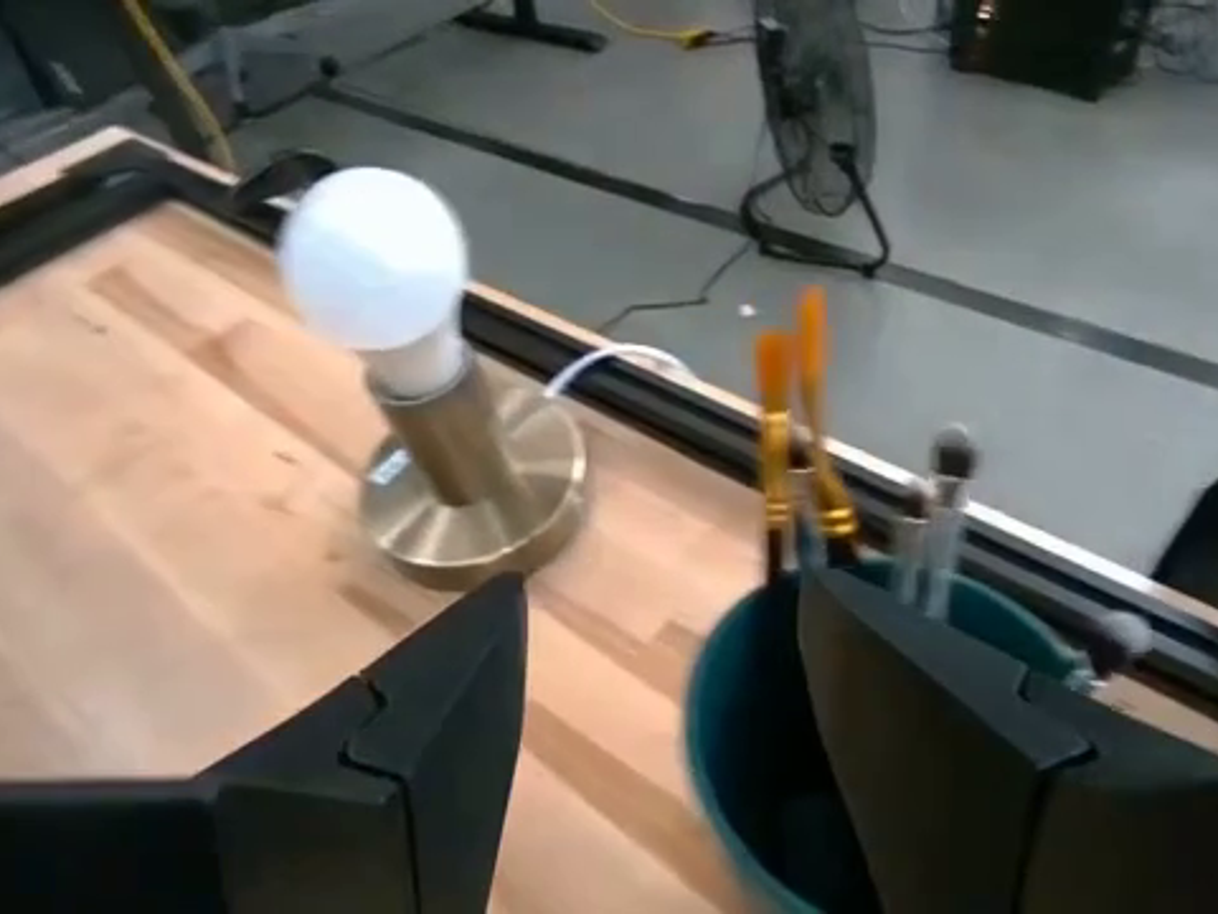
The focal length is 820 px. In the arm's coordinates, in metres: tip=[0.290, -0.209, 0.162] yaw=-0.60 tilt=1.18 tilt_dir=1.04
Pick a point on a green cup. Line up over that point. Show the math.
Green cup: at (732, 729)
Going straight down, the gripper lands at: (716, 810)
Gap right in the picture ≈ 0.005 m
Gap up in the picture ≈ 0.025 m
Picture right, in the arm's axes = (cos(yaw), sin(yaw)) = (cos(-0.60), sin(-0.60)) = (0.825, -0.565)
Picture up, in the arm's axes = (-sin(yaw), cos(yaw)) = (0.565, 0.825)
Move = gap right × picture right + gap up × picture up = 0.005 × (0.825, -0.565) + 0.025 × (0.565, 0.825) = (0.018, 0.018) m
Target = tip + move = (0.290, -0.209) + (0.018, 0.018) = (0.308, -0.191) m
Distance to move = √(0.018² + 0.018²) = 0.025 m
Already lined up (within 0.02 m)? 0.025 ≥ 0.02, so no
